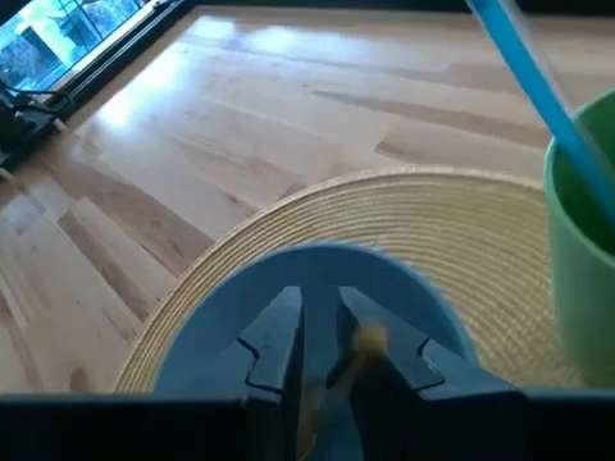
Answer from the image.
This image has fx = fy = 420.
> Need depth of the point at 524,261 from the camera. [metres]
Somewhere near 0.247 metres.
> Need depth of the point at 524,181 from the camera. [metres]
Somewhere near 0.277 metres.
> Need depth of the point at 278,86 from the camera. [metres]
Somewhere near 0.458 metres.
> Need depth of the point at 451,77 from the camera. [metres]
Somewhere near 0.364 metres.
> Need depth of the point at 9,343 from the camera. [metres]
Somewhere near 0.368 metres.
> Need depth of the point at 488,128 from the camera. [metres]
Somewhere near 0.317 metres.
